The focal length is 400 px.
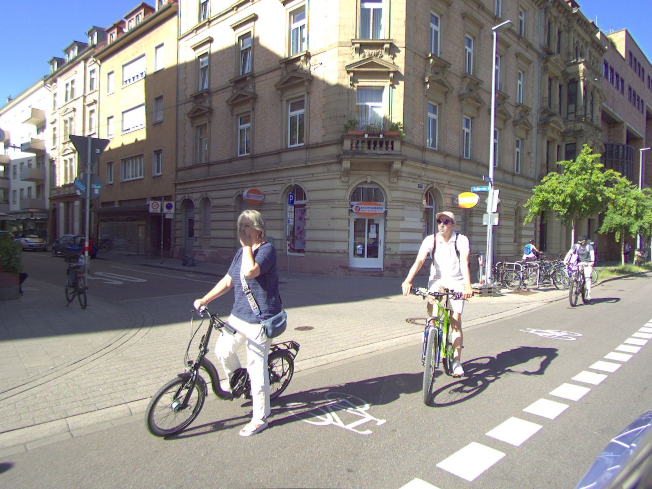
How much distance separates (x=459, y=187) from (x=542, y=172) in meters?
9.94

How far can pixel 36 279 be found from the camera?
12.7 m

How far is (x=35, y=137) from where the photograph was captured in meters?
36.5

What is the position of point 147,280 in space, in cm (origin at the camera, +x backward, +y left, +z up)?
(-1395, 631, -121)

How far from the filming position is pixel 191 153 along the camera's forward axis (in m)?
22.5

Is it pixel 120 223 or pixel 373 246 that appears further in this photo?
pixel 120 223

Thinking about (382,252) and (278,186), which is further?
(278,186)

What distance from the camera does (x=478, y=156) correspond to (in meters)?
20.4

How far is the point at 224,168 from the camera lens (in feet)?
67.6

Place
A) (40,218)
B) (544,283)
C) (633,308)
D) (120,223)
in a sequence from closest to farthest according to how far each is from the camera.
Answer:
(633,308), (544,283), (120,223), (40,218)

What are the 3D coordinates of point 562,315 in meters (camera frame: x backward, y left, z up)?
(-9.16, -5.12, -1.48)

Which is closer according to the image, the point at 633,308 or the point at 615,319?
the point at 615,319

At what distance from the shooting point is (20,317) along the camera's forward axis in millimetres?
6965

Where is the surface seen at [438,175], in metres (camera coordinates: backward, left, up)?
(-18.01, -4.89, 2.94)

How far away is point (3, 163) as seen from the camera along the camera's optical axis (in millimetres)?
44800

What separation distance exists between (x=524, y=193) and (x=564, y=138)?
23.3ft

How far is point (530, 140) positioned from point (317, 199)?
1525cm

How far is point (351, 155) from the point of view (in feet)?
50.2

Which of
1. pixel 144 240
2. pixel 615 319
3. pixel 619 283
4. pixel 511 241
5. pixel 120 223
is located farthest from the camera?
pixel 120 223

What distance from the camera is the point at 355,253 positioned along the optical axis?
19.5 m

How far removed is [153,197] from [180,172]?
3462 millimetres

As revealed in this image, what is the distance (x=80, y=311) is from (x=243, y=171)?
486 inches

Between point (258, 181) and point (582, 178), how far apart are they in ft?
50.9
